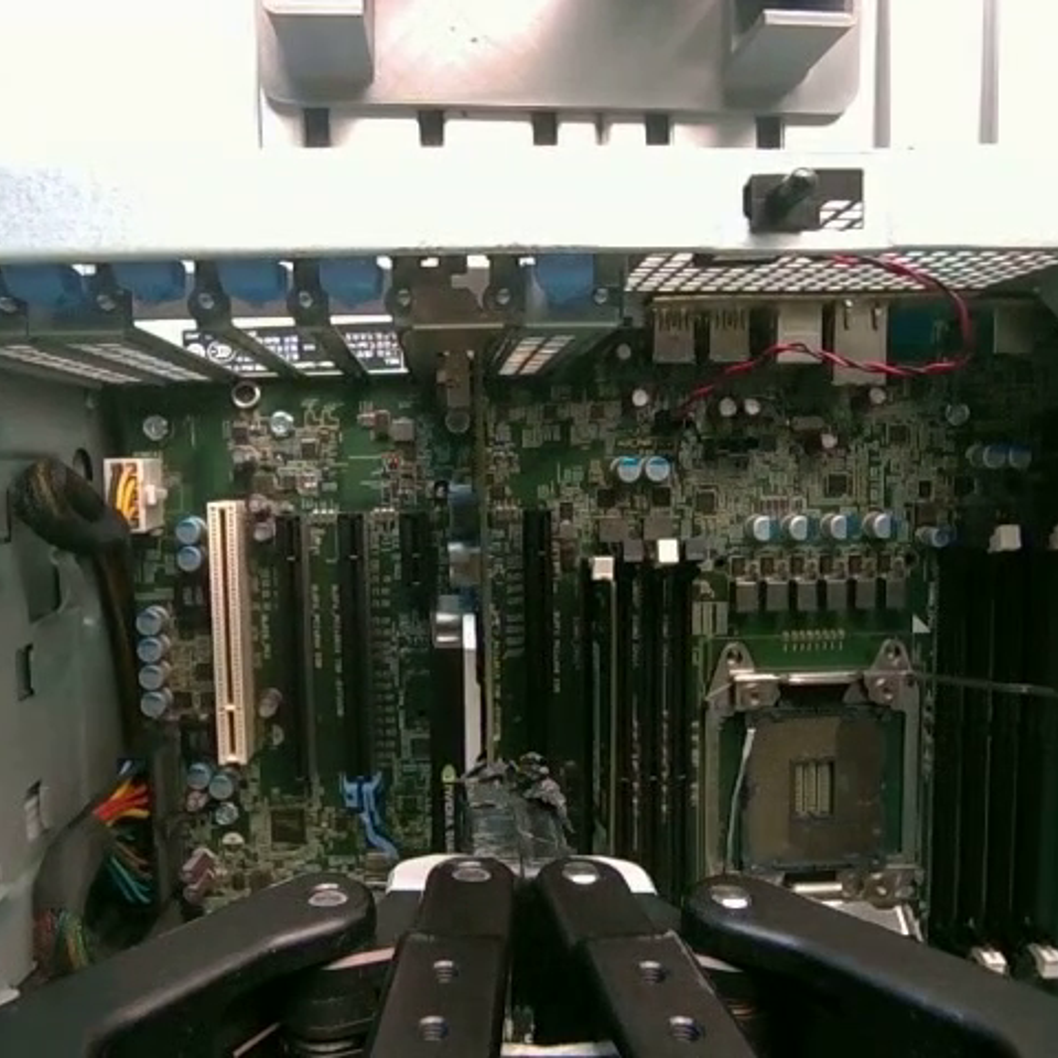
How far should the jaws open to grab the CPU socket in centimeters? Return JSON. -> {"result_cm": 7.6}
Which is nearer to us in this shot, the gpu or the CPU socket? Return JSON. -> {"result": "gpu"}
